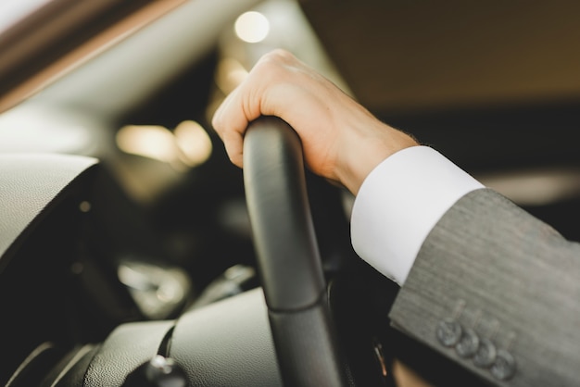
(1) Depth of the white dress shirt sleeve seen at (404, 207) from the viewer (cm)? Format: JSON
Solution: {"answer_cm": 64.5}
